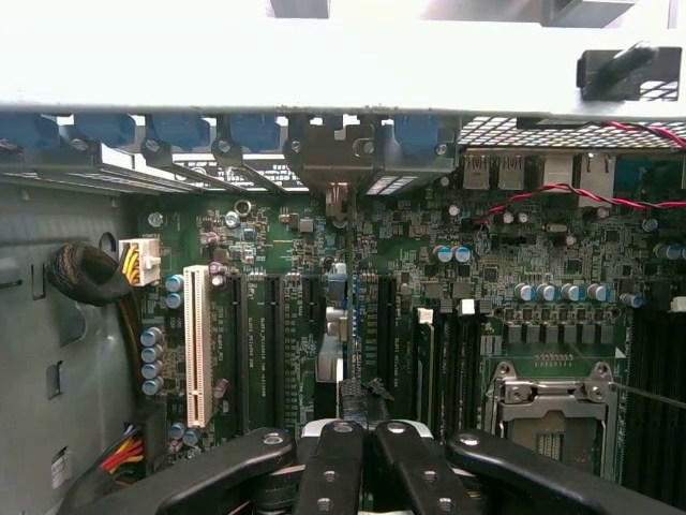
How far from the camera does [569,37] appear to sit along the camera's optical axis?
3.05 inches

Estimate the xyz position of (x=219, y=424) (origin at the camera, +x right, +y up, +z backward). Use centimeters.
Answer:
(-7.0, -9.2, -23.8)

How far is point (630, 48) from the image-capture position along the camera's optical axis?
7.2 cm

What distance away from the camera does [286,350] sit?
0.771 feet

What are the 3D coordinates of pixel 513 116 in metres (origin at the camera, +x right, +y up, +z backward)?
(0.033, 0.028, -0.081)

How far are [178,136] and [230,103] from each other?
38 millimetres

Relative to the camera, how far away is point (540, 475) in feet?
0.27

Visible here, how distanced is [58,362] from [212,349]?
0.07m

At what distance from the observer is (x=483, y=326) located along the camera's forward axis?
23.4 cm

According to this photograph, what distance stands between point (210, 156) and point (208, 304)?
4.93 inches

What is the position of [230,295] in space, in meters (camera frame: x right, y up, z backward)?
(-0.060, -0.018, -0.230)

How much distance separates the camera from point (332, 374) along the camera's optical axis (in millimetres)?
164

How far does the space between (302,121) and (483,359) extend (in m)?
0.18

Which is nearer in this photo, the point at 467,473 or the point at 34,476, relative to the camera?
the point at 467,473

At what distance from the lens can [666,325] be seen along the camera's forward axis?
233 mm

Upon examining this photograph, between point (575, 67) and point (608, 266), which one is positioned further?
point (608, 266)

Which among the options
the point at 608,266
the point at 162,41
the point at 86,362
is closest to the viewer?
the point at 162,41

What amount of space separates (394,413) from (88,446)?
155 mm

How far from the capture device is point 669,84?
79mm

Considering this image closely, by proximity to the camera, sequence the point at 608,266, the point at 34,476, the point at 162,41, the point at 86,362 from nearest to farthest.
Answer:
the point at 162,41 → the point at 34,476 → the point at 86,362 → the point at 608,266

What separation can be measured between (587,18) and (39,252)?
28.0 centimetres

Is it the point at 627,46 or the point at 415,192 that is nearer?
the point at 627,46

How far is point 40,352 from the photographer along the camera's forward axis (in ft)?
0.55
